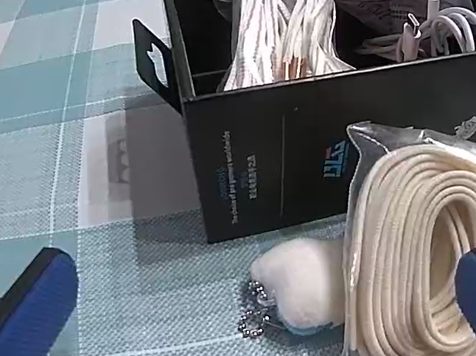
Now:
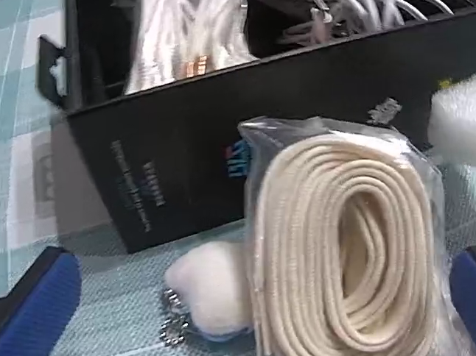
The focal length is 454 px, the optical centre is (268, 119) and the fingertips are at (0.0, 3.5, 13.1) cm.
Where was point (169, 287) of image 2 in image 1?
[255, 280]
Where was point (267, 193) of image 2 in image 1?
[369, 195]
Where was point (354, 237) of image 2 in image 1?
[443, 243]
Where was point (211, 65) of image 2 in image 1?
[309, 67]
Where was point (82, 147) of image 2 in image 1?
[190, 135]
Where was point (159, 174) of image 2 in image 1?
[258, 168]
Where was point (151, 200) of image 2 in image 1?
[245, 192]
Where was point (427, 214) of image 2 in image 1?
out of view
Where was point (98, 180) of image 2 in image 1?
[197, 168]
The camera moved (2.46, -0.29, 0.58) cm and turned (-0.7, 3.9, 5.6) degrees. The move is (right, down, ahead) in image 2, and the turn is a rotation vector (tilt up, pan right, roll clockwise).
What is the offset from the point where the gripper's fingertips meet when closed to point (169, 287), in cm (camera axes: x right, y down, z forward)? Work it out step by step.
Same point in image 1: (255, 280)
Lens distortion: too large to triangulate
Depth ~ 14.7 cm
Right of the camera ~ -3.4 cm
Down from the camera ~ 5.8 cm
Offset = (right, down, depth) - fingertips = (-3.4, 5.8, 14.7) - (0.0, 3.5, 13.1) = (-3.4, 2.3, 1.6) cm
Between the fingers? no
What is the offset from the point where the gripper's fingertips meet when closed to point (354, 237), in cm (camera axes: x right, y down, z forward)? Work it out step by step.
Same point in image 1: (443, 243)
Lens distortion: too large to triangulate
Depth ~ 13.2 cm
Right of the camera ~ 2.6 cm
Down from the camera ~ 3.6 cm
Offset = (right, down, depth) - fingertips = (2.6, 3.6, 13.2) - (0.0, 3.5, 13.1) = (2.6, 0.1, 0.1) cm
Between the fingers? maybe
